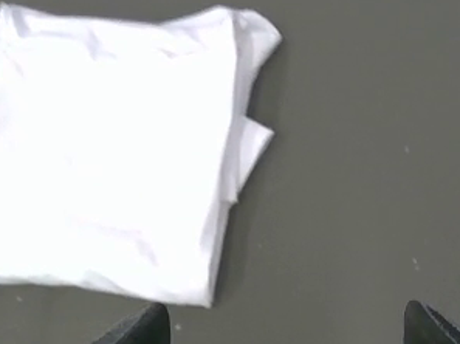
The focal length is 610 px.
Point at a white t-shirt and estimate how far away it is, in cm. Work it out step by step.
Location: (99, 172)
Edge pixels: (97, 290), (124, 22)
Size in the image = sqrt((124 - 97)^2 + (290 - 22)^2) = 269 px
Physical size ≈ 20.7 cm
Distance = focal length * physical size / size in the image = 610 * 20.7 / 269 = 46.9 cm
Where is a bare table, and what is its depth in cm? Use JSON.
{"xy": [456, 41], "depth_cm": 46.1}
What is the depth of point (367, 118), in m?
0.451
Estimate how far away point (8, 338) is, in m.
0.442
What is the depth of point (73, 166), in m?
0.448
